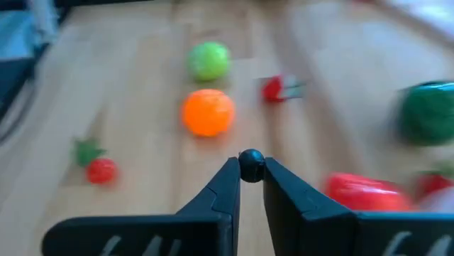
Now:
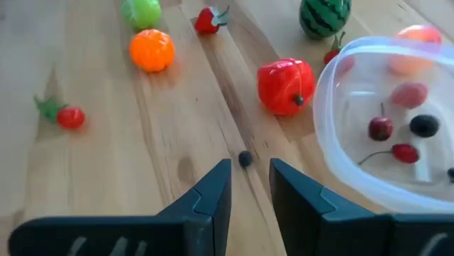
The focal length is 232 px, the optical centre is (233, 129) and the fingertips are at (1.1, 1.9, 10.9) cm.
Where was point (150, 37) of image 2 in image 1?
[205, 98]
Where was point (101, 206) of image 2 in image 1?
out of view
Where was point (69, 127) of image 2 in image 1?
[96, 181]
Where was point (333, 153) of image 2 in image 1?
out of view
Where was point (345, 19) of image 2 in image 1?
out of view
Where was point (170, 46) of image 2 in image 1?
[226, 111]
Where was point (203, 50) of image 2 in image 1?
[265, 119]
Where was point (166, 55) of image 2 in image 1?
[220, 122]
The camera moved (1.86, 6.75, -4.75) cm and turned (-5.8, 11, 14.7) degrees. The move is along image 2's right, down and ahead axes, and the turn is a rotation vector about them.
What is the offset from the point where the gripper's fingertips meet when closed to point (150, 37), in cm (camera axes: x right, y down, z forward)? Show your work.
Same point in image 1: (205, 98)
Lens distortion: small
Corrected for the turn = (205, 98) rotated by (5.8, -11, -14.7) degrees = (147, 87)
Disparity in y = 87 - 37 = 50 px
Pixels from centre = 87 - 129 = -42 px
Depth = (focal length * move down - pixels from centre * move ahead) / disparity = (232 * 6.75 - (-42) * (-4.75)) / 50 = (1566 - 199.5) / 50 = 1366.5 / 50 = 27.3 cm
Right of the camera = (x - centre x) * depth / focal length = (150 - 233) * 27.3 / 232 = -9.8 cm
Down from the camera = (y - centre y) * depth / focal length = (37 - 129) * 27.3 / 232 = -10.8 cm
Offset = (right, down, depth) - fingertips = (-9.8, -10.8, 27.3) - (1.1, 1.9, 10.9) = (-10.9, -12.7, 16.4) cm
Would closing now pinch that exact spot? no
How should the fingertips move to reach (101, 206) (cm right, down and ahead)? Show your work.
Same point in image 1: out of view, so can't triangulate
Depth ≈ 21.7 cm
Right of the camera = (x - centre x) * depth / focal length = (101 - 233) * 21.7 / 232 = -12.3 cm
Down from the camera = (y - centre y) * depth / focal length = (206 - 129) * 21.7 / 232 = 7.2 cm
Offset = (right, down, depth) - fingertips = (-12.3, 7.2, 21.7) - (1.1, 1.9, 10.9) = (-13.4, 5.3, 10.8) cm
Would closing now pinch that exact spot? no
